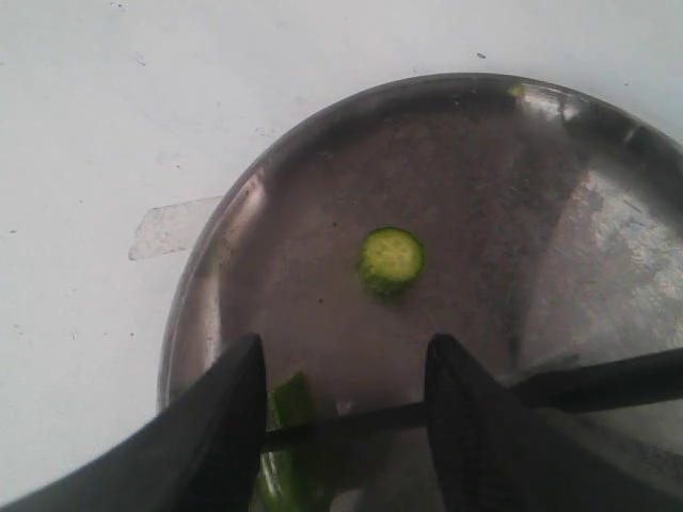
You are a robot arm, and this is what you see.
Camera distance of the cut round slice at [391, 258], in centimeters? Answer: 19.8 centimeters
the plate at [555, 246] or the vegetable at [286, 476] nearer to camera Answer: the vegetable
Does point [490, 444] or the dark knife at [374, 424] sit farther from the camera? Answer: the dark knife at [374, 424]
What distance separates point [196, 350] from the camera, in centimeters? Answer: 18.6 centimeters
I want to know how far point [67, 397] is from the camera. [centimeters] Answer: 18.0 centimeters
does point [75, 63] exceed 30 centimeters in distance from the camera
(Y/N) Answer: N
